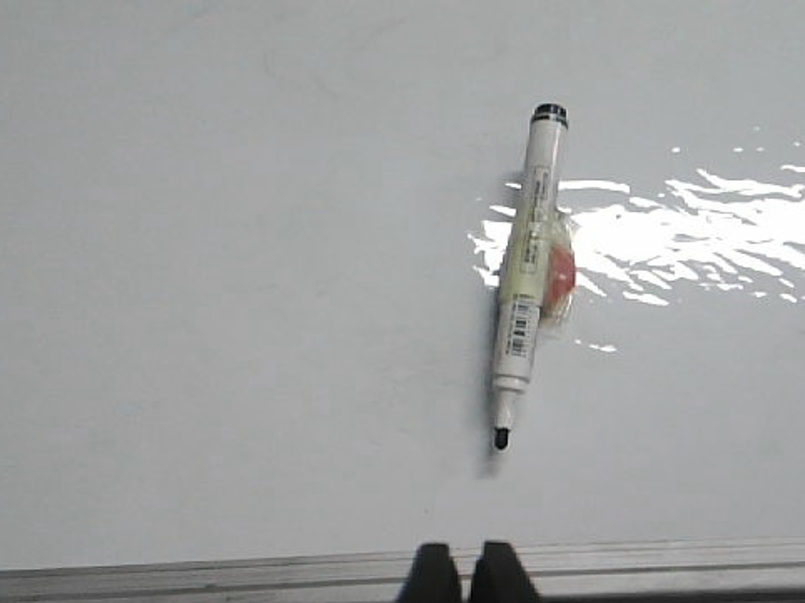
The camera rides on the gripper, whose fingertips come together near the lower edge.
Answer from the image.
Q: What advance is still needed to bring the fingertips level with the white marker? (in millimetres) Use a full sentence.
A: The fingertips would come level with the white marker after a forward move of 202 mm.
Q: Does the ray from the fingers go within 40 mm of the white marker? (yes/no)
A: yes
